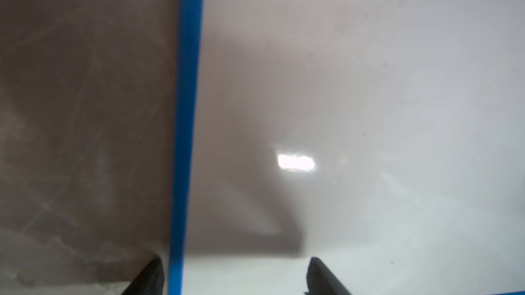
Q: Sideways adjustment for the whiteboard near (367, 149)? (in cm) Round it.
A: My estimate is 5 centimetres to the right.
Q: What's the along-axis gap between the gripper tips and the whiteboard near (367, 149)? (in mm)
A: The whiteboard near (367, 149) is 16 millimetres ahead.
